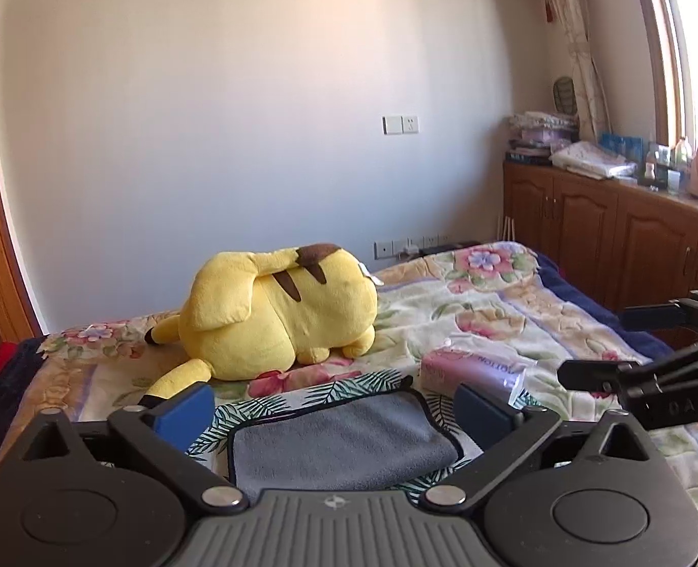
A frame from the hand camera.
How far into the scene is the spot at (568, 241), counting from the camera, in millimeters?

roughly 1489 mm

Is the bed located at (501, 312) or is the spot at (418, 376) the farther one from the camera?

the bed located at (501, 312)

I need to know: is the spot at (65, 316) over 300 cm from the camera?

nope

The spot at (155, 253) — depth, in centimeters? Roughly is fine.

roughly 154 cm

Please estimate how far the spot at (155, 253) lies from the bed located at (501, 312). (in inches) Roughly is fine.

roughly 56 in

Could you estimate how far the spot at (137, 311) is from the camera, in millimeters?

roughly 1604 mm

